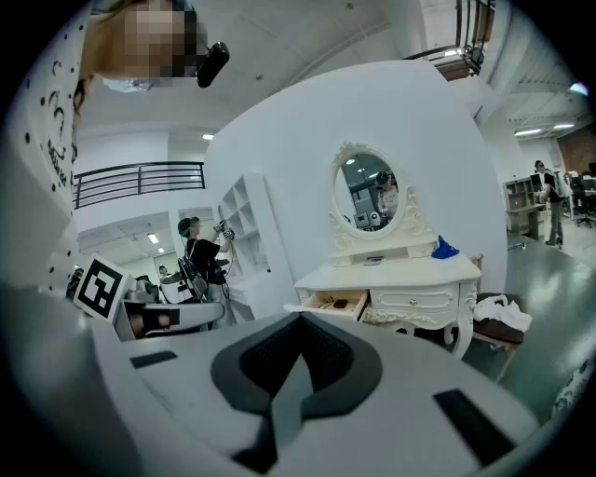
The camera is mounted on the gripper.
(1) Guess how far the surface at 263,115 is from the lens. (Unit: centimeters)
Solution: 138.8 centimeters
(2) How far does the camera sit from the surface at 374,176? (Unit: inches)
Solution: 33.6 inches
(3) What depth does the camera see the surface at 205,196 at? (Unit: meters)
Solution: 3.032 meters
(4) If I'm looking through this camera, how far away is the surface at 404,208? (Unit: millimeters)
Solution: 751 millimeters
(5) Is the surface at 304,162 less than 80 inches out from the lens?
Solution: yes
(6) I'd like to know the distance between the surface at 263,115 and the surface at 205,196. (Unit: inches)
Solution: 100.1 inches
